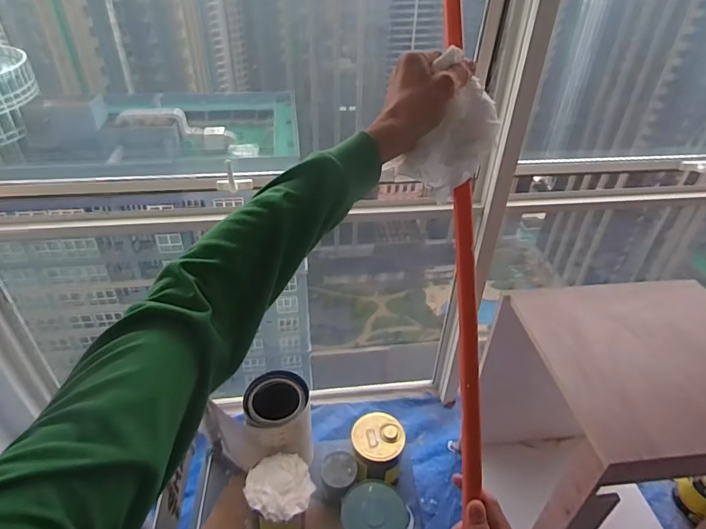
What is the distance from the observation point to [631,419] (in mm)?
1003

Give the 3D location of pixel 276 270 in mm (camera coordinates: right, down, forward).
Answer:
(-68, 5, 396)

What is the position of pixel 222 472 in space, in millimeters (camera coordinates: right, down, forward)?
(-431, 683, 1518)

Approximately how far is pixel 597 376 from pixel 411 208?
61.0cm

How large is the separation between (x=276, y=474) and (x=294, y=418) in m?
0.158

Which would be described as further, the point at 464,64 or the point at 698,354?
the point at 698,354

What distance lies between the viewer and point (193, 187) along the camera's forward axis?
191.0cm

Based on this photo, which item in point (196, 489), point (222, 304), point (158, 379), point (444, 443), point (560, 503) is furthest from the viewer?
point (444, 443)

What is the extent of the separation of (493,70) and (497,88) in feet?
0.255

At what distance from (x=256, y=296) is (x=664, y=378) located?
3.567ft

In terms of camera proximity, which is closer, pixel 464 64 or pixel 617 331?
pixel 464 64

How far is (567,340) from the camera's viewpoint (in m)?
1.172

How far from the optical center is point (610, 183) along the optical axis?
1.744 metres

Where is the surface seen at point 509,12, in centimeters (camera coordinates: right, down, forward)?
(39.5, -64.1, 113.0)

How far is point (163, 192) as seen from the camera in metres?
1.873

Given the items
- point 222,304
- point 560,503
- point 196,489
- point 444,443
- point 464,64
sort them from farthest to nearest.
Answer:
point 444,443
point 196,489
point 560,503
point 464,64
point 222,304

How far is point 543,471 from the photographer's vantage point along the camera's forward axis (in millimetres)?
1711

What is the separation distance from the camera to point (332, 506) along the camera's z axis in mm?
1461

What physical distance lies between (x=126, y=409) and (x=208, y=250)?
5.67 inches

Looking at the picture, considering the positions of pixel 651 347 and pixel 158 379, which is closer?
pixel 158 379

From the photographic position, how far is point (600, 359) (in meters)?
1.133

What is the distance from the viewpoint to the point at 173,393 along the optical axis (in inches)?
11.50

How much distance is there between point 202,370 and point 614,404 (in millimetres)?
1010
